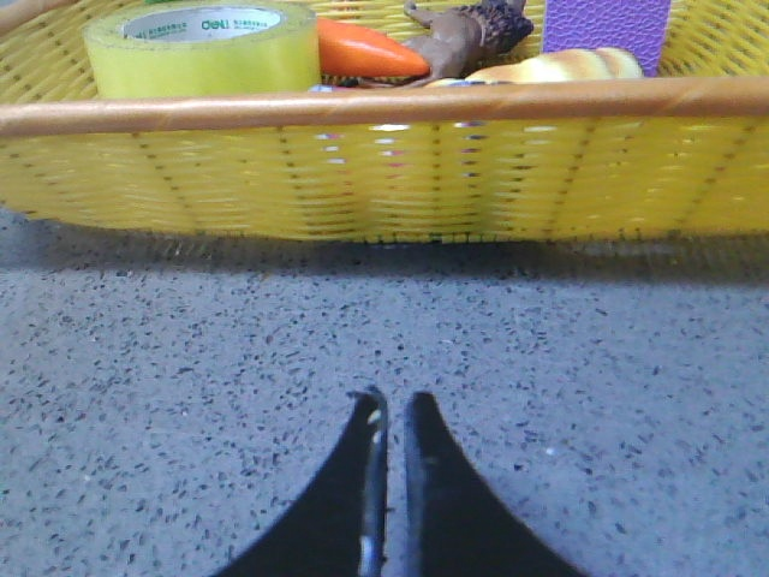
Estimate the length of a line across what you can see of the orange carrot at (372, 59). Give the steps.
True size ≈ 2.6 cm
Endpoints: (372, 78), (374, 30)
Size in pixels = √((374 - 372)² + (78 - 30)²) = 48 px
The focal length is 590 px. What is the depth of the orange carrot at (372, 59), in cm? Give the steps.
Distance from the camera = focal length × true size / size in pixels = 590 × 2.6 / 48 = 32.0 cm
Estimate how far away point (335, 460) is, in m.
0.088
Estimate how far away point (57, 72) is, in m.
0.301
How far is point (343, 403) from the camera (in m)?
0.174
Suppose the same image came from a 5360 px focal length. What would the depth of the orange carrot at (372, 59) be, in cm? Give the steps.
Distance from the camera = focal length × true size / size in pixels = 5360 × 2.6 / 48 = 290.3 cm
